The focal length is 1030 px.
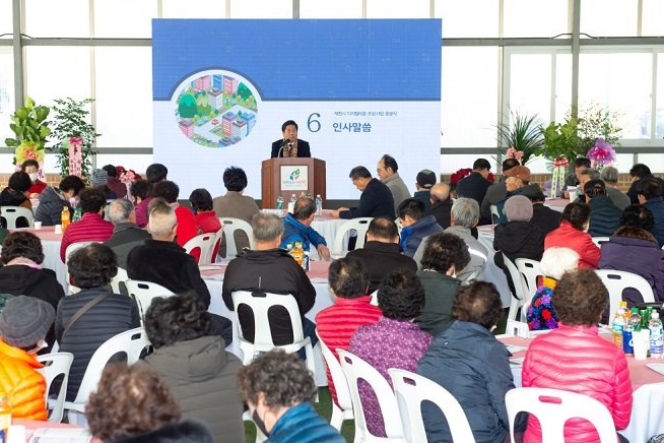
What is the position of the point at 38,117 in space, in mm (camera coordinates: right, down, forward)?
(-4182, -1482, 14494)

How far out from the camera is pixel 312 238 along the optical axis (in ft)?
24.8

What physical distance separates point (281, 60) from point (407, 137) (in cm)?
209

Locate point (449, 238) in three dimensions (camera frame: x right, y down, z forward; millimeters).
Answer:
(601, 86, 5311)

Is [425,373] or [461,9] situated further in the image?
[461,9]

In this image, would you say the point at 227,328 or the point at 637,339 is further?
the point at 227,328

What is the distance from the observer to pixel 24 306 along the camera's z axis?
3.76 m

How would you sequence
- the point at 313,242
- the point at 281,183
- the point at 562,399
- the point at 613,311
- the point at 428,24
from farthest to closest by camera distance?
the point at 428,24
the point at 281,183
the point at 313,242
the point at 613,311
the point at 562,399

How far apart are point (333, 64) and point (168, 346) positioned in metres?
11.3

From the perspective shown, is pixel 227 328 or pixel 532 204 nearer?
pixel 227 328

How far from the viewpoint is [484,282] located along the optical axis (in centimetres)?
424

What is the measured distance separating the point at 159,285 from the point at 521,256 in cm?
308

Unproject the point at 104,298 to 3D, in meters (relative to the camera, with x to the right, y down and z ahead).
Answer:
(-1.10, 0.37, 4.91)

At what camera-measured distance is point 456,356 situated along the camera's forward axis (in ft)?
13.3

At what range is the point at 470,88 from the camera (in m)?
15.8

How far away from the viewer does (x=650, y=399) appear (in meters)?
4.21

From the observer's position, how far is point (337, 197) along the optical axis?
47.9 ft

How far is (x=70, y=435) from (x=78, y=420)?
1.57 metres

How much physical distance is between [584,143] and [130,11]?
707 centimetres

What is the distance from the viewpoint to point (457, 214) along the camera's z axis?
755 centimetres

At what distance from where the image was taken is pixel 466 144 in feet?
52.0

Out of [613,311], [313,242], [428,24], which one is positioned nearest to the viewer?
[613,311]

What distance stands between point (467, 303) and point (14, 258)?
276 centimetres
